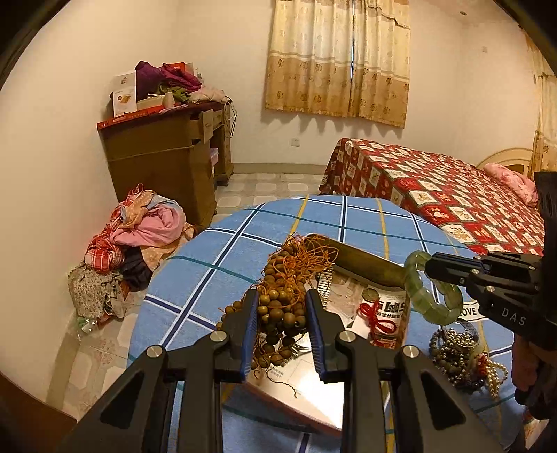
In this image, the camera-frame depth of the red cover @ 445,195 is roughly 0.552 m.
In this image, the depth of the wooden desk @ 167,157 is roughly 0.935 m.
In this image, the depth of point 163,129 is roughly 0.842 m.
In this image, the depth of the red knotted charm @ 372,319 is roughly 0.217 m.
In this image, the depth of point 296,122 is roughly 1.895 m.
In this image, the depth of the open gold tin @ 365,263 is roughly 0.258 m.
